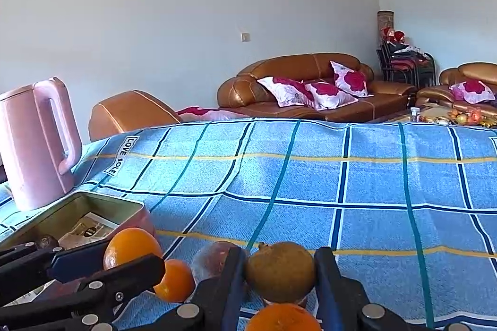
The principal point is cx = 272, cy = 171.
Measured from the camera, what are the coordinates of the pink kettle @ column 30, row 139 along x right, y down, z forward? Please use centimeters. (-42.0, -7.0, 35.9)
